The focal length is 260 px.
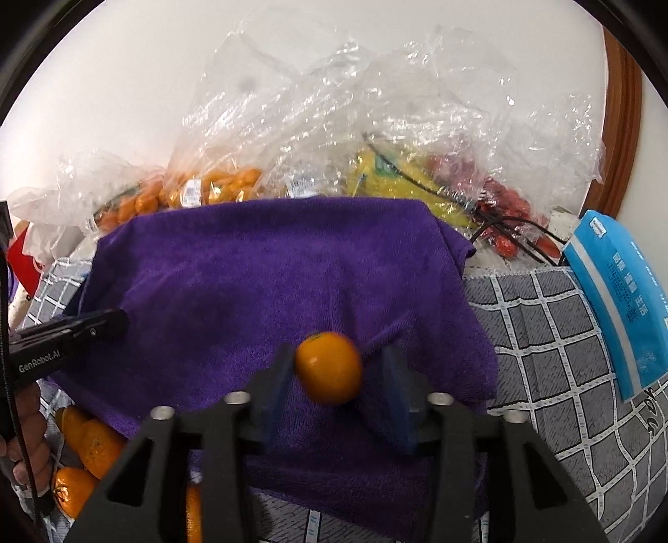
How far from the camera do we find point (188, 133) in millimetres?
254

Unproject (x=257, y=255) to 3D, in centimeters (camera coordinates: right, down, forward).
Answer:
(-7.0, -2.5, 21.4)

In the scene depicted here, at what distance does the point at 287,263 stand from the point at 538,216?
0.860 ft

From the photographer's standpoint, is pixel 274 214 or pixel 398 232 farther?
pixel 274 214

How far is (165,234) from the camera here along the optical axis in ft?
0.752

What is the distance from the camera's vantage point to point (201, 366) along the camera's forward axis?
141 mm

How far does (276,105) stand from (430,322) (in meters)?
0.286

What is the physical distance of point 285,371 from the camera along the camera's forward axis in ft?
0.293

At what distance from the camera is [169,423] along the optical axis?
0.054 metres

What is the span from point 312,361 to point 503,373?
0.116 metres

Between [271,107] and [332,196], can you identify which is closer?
[332,196]

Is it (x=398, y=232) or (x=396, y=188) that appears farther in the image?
(x=396, y=188)

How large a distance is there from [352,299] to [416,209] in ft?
0.294

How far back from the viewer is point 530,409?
0.356 feet

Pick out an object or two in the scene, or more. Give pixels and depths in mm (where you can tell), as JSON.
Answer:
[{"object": "blue packet", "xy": [617, 301]}, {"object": "grey checked cloth", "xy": [542, 334], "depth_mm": 140}, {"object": "small orange", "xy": [329, 368], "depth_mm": 103}]

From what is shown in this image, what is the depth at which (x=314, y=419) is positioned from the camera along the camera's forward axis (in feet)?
0.390

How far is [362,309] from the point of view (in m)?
0.169

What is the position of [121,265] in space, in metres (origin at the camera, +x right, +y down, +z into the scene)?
(-0.235, -0.020, 0.204)
